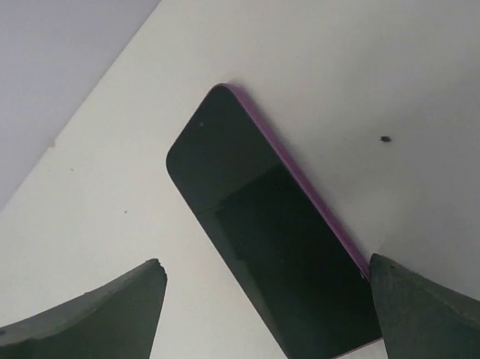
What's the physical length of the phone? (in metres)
roughly 0.149m
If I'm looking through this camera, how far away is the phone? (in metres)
roughly 0.179m
